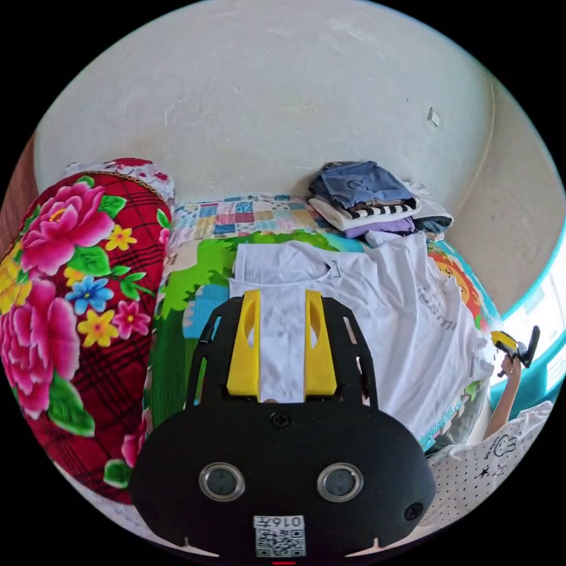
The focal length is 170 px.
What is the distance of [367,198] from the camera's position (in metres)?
0.462

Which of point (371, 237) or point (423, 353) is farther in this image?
point (371, 237)

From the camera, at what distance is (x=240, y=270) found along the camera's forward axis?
0.360 m

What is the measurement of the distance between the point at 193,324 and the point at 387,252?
55.1 cm

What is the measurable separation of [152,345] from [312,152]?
0.792 m

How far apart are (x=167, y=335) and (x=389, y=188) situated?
31.75 inches

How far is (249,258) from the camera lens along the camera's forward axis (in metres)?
0.376

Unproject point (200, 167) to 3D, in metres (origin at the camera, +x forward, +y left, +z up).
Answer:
(0.473, 0.313, 0.448)

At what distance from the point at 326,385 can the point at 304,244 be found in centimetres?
38.6

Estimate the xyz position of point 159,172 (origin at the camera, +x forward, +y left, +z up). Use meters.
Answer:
(0.365, 0.407, 0.377)

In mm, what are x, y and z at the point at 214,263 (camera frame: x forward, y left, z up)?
(385, 174, 63)

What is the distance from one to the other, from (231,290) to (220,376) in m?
0.287

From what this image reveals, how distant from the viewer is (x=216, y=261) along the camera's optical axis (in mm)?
390

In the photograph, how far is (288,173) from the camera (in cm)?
58.6

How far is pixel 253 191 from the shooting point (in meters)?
0.618

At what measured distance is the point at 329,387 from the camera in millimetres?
61

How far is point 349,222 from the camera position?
483 mm

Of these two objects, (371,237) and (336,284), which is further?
(371,237)

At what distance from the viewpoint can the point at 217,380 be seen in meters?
0.062

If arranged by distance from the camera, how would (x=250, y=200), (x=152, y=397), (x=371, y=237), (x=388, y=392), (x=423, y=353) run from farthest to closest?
1. (x=250, y=200)
2. (x=371, y=237)
3. (x=423, y=353)
4. (x=388, y=392)
5. (x=152, y=397)

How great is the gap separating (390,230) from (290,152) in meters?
0.482

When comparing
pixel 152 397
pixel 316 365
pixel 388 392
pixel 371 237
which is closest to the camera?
pixel 316 365

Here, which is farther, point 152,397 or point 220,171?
point 220,171
